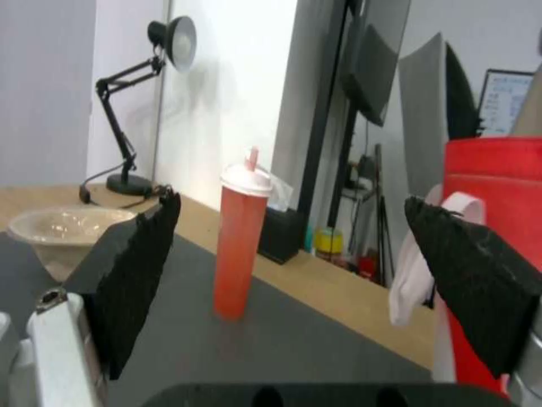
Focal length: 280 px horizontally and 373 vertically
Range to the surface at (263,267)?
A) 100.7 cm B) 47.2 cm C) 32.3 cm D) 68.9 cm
D)
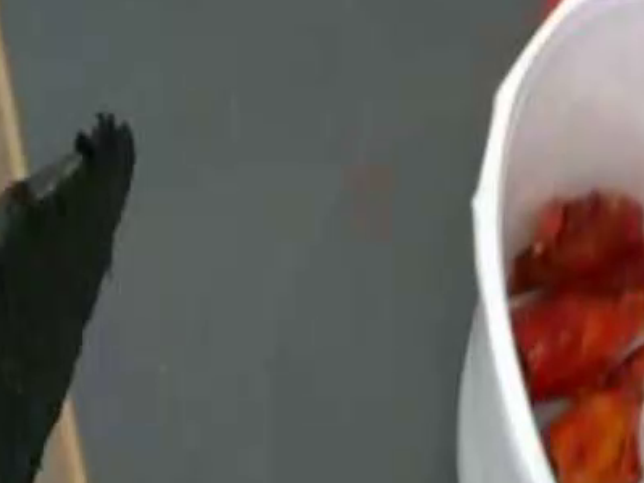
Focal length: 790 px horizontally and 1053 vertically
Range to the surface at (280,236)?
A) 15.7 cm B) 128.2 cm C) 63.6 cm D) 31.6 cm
D)
